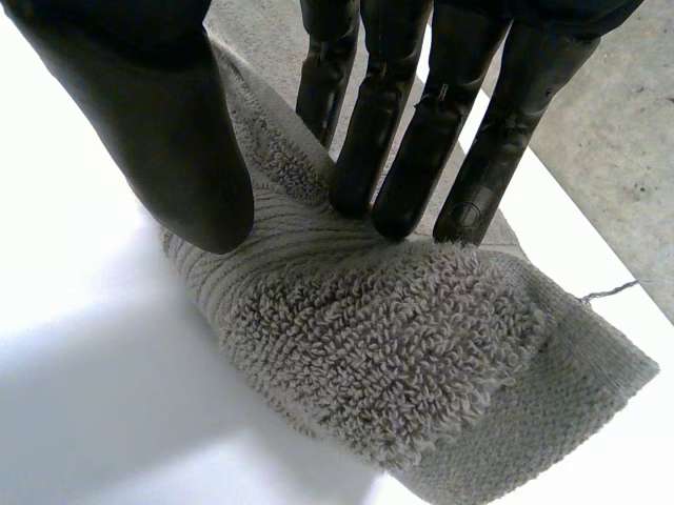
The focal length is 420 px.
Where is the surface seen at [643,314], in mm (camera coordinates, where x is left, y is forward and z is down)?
(-406, 537, 85)

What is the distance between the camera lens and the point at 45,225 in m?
0.155

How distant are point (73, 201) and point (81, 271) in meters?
0.032

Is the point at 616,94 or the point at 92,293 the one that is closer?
the point at 92,293

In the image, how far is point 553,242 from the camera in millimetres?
514

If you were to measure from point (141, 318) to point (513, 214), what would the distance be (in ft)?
1.503

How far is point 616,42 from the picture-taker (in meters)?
0.568

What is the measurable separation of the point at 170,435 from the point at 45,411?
0.038 m

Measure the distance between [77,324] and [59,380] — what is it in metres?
0.019

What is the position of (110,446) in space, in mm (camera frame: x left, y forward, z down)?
(71, 130, 63)

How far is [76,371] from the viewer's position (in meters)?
0.135

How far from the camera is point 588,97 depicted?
23.57 inches

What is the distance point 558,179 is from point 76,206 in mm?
660

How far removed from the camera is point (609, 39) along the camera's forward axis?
1.881ft

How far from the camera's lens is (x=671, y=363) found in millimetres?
499

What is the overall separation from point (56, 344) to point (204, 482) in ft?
0.221

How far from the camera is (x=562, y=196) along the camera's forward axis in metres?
0.618

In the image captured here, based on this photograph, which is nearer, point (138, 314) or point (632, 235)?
point (138, 314)

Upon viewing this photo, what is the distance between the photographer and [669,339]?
53.2cm

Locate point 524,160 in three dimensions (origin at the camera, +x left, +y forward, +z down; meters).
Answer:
(-0.287, 0.618, -0.133)

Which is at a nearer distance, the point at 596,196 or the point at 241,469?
the point at 241,469
